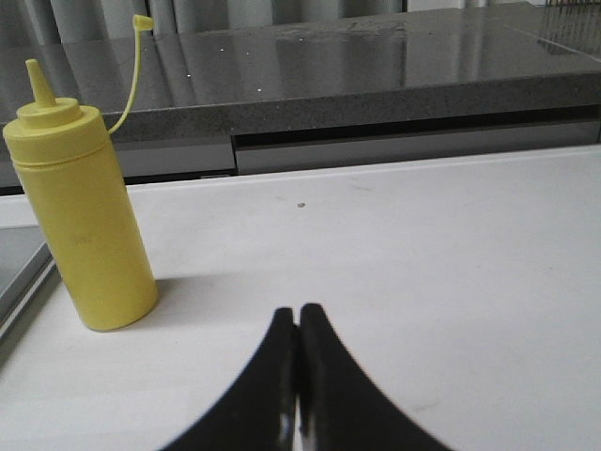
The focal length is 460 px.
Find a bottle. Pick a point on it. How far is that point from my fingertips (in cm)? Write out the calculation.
Where the fingertips would meet: pixel (309, 341), depth: about 11.7 cm
Bottle: pixel (66, 163), depth: about 30.5 cm
Ahead = object depth - fingertip depth = 30.5 - 11.7 = 18.8 cm
Right of the fingertips: about -15.4 cm
Down from the fingertips: about -6.5 cm
Total distance = sqrt(ahead^2 + right^2 + down^2) = sqrt(18.8^2 + (-15.4)^2 + (-6.5)^2) = 25.2 cm
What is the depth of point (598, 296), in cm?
35.2
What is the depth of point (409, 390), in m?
0.295
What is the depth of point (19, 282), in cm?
38.5
